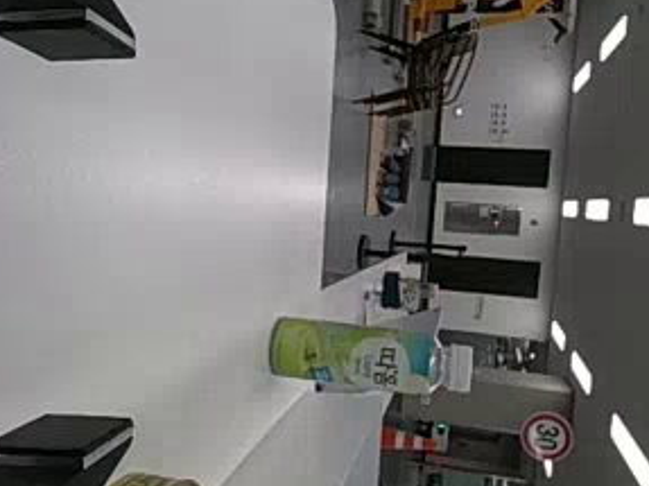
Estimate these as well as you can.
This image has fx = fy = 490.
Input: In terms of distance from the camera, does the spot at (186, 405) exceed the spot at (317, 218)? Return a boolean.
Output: False
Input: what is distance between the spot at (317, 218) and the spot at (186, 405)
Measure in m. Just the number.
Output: 0.27
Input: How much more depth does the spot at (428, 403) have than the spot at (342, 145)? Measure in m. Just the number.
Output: 3.37
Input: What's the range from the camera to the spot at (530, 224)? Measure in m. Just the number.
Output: 8.80
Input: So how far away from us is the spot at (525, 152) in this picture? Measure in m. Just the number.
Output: 8.69
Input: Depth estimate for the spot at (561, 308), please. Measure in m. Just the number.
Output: 8.21
